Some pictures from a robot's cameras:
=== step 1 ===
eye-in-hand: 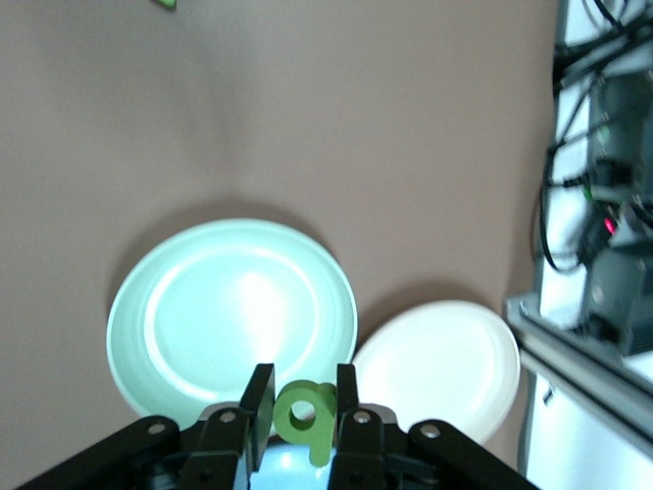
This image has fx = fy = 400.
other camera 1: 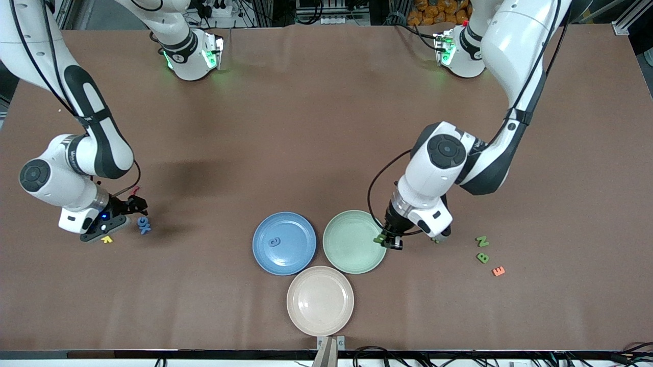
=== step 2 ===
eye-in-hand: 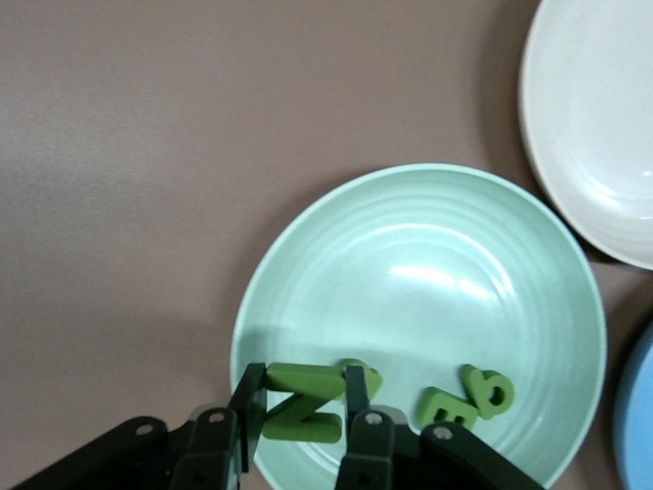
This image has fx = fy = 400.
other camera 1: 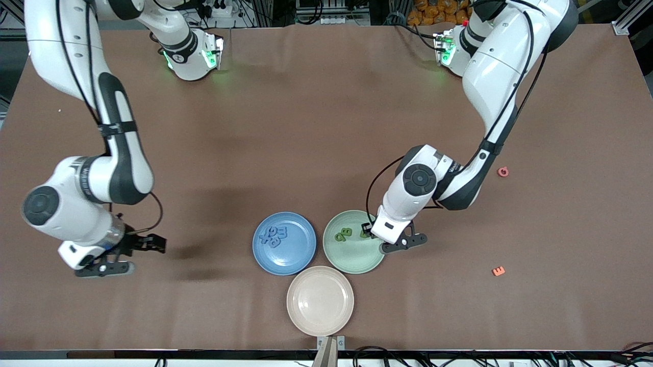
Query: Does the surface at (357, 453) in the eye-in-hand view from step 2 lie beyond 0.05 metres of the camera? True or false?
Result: true
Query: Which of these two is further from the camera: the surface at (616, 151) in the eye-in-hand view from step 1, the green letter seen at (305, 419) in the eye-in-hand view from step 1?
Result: That would be the surface at (616, 151) in the eye-in-hand view from step 1.
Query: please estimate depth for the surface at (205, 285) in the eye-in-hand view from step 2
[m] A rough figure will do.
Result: 0.21 metres from the camera.
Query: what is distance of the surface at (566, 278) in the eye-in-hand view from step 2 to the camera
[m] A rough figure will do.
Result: It's roughly 0.22 metres from the lens.
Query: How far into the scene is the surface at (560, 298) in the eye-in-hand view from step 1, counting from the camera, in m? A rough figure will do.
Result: Depth: 0.44 metres.
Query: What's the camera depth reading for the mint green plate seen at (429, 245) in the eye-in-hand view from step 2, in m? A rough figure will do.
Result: Depth: 0.22 metres.
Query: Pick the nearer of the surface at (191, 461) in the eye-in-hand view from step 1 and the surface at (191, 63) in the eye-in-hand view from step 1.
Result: The surface at (191, 461) in the eye-in-hand view from step 1 is the nearer one.
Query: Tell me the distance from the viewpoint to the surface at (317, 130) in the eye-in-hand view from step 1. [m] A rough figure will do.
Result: Maybe 0.32 metres.
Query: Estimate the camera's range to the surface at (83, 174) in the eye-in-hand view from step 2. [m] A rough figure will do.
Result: I'd say 0.20 metres.
